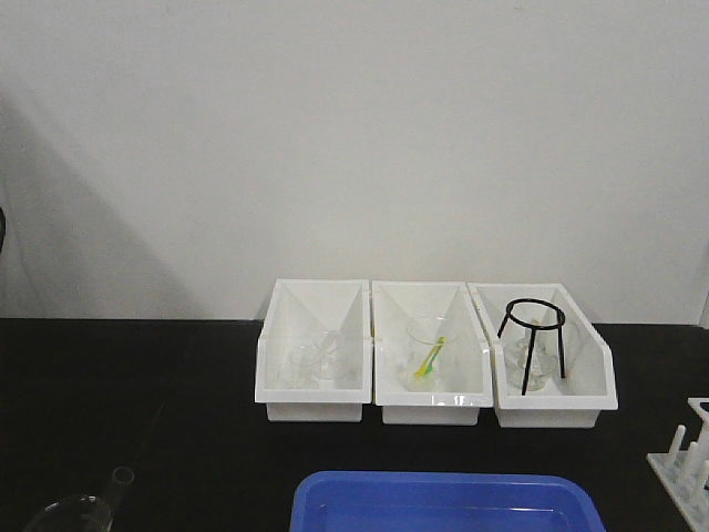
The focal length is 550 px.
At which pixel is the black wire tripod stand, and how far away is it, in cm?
(507, 317), 89.4 cm
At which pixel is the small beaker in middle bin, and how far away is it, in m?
(422, 333), 0.905 m
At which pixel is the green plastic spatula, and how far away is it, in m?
(428, 366), 0.833 m
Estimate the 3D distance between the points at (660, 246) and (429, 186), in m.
0.415
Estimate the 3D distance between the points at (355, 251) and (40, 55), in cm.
56.8
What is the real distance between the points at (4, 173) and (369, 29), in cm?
63.1
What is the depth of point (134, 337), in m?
0.962
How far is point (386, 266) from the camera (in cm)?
95.6
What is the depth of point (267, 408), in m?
0.745
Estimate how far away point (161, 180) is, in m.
0.900
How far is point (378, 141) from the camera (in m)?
0.868
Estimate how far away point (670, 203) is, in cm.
90.1
